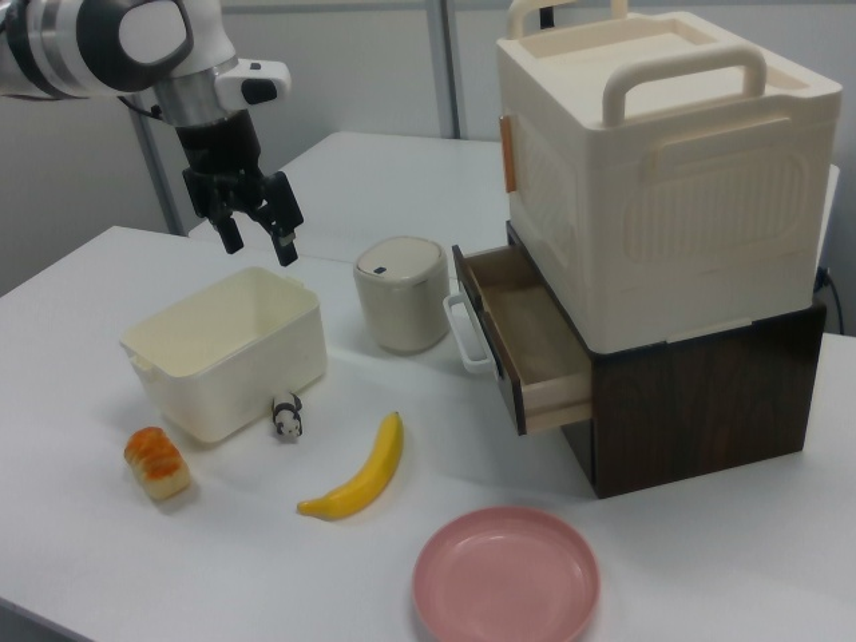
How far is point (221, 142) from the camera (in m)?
0.80
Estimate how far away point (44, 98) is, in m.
0.74
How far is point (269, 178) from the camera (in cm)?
81.6
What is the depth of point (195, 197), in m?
0.90
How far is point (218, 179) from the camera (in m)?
0.86
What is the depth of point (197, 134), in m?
0.80
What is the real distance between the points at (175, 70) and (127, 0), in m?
0.09
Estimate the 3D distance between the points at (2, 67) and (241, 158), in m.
0.22
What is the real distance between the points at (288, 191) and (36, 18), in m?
0.27
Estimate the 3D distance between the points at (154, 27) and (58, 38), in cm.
7.7
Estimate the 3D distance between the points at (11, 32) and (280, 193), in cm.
27.0
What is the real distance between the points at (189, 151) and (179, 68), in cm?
9.0
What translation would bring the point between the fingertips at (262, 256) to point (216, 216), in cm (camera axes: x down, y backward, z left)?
-4.4, 1.1, 5.0
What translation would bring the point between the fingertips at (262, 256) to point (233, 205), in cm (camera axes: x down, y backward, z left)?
-5.1, 4.2, 2.3
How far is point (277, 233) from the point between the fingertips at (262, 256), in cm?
7.1
